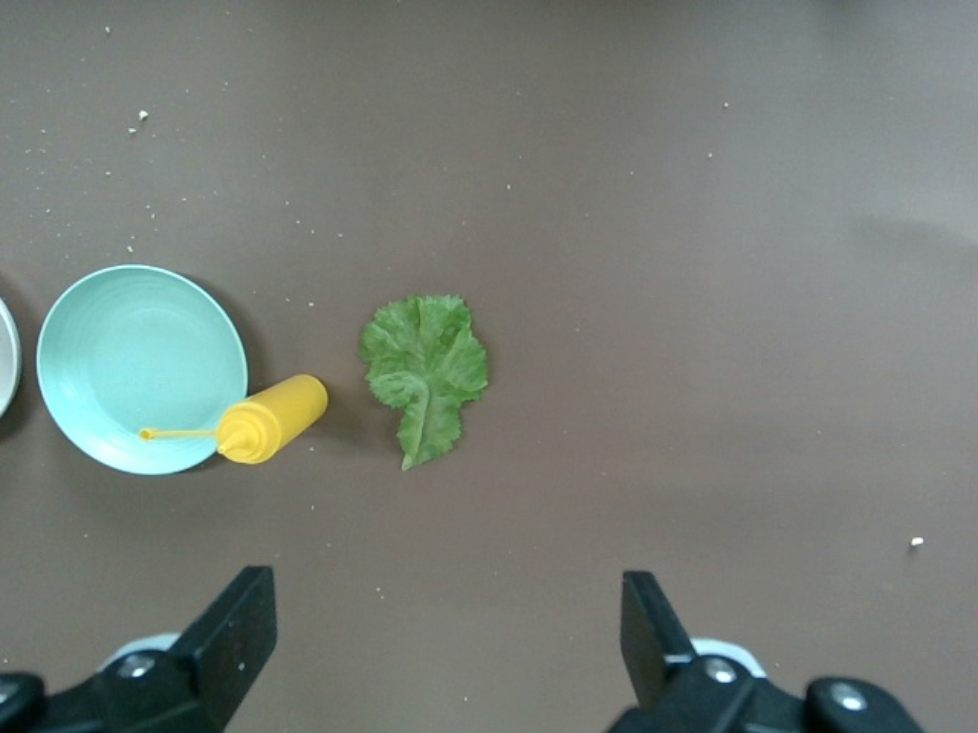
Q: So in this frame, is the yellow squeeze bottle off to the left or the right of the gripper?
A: left
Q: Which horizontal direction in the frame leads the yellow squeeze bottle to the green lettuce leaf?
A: right
